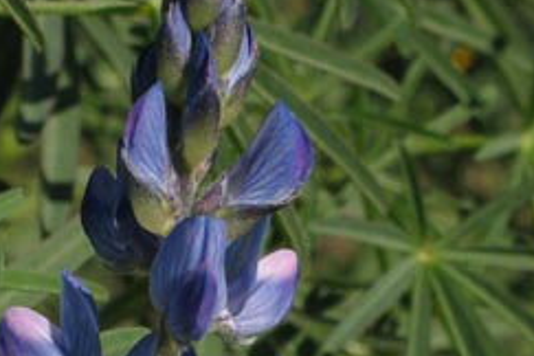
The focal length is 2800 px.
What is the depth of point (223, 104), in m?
0.381
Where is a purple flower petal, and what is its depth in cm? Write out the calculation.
Location: (150, 148)
Opposite edges: (143, 93), (161, 205)
Apparent span = √((161 - 143)² + (205 - 93)²) = 113 px
Actual span ≈ 1.5 cm
Distance = focal length × actual span / apparent span = 2800 × 1.5 / 113 = 37.2 cm
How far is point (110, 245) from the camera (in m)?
0.388
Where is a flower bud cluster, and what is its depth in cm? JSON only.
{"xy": [185, 304], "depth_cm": 36.8}
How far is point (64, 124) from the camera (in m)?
0.532
